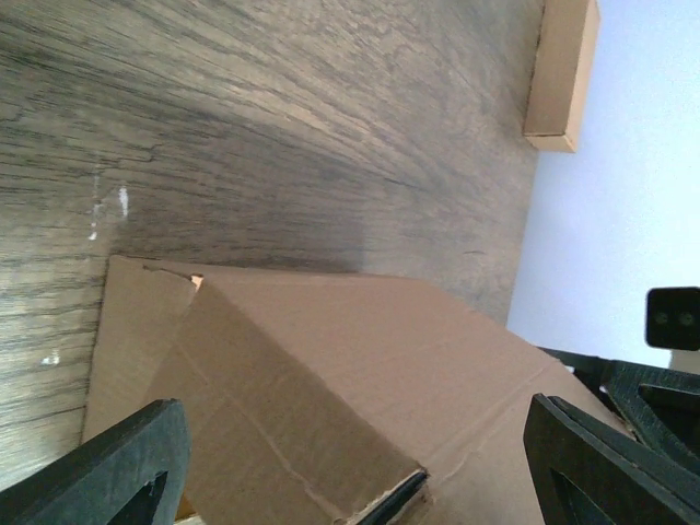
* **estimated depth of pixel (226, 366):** 124 millimeters
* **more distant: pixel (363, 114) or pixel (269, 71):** pixel (363, 114)
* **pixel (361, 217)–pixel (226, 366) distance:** 192 millimeters
